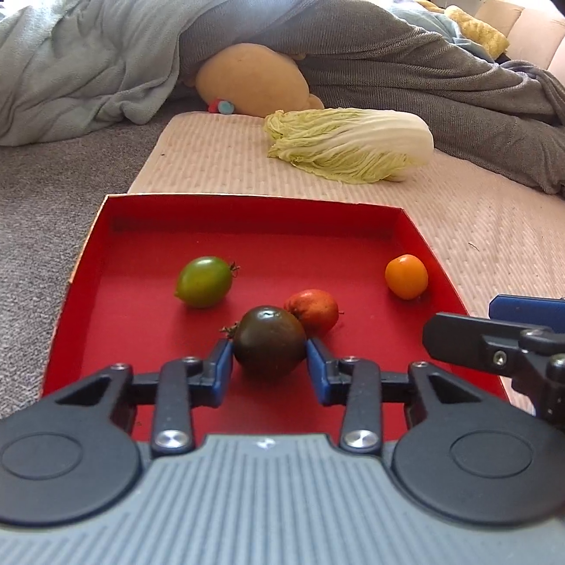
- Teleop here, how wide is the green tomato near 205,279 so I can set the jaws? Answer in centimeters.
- Approximately 3.0 centimeters.
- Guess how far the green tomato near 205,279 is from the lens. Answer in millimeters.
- Approximately 184 millimeters.
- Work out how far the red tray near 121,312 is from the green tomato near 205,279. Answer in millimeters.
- Approximately 58 millimeters.
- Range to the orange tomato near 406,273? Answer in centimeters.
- Approximately 21.3 centimeters.
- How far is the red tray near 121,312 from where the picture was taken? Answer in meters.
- Approximately 0.183 meters.
